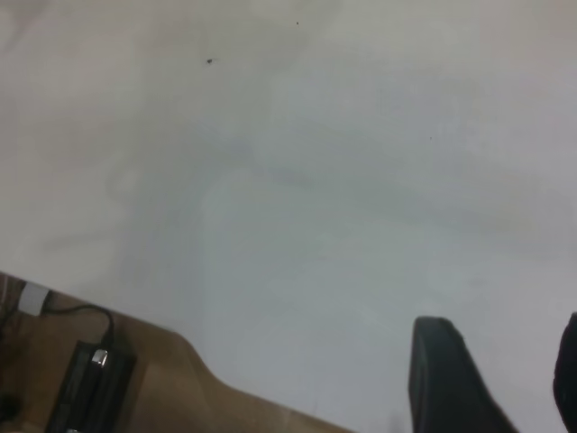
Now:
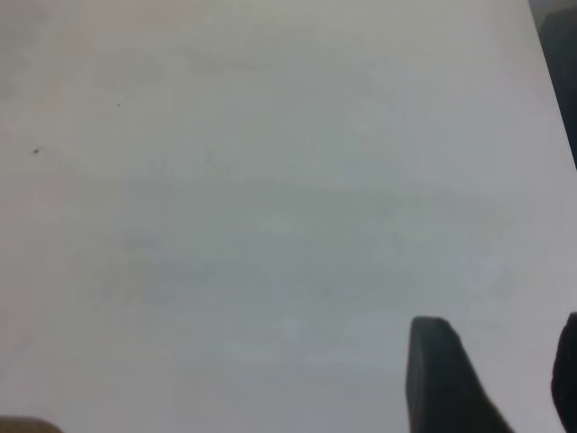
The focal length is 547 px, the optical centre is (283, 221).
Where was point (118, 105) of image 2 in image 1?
[294, 26]
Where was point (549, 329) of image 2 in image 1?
out of view
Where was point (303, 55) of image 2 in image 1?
out of view
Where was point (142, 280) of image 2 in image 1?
[287, 226]
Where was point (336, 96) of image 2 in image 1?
[544, 55]
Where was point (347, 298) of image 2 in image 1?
[501, 299]
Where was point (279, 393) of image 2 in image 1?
[404, 380]
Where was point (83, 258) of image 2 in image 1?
[234, 190]
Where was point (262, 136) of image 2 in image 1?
[444, 90]
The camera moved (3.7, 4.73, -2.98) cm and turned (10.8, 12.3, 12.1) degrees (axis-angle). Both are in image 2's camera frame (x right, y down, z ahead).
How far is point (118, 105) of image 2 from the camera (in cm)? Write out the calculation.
Same point in image 1: (294, 26)
Lens distortion: small
Corrected for the turn = (294, 26) rotated by (-10.8, -12.3, -12.1) degrees = (148, 147)
Shift in y = 147 − 105 = 42 px
Pixels from centre = 147 − 221 = -74 px
Depth = (focal length × move down − pixels from centre × move ahead) ÷ shift = (547 × 4.73 − (-74) × (-2.98)) ÷ 42 = (2587.31 − 220.52) ÷ 42 = 2366.79 ÷ 42 = 56.4 cm
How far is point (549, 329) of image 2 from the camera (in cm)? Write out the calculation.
Same point in image 1: out of view, so can't triangulate
Depth ≈ 44.1 cm
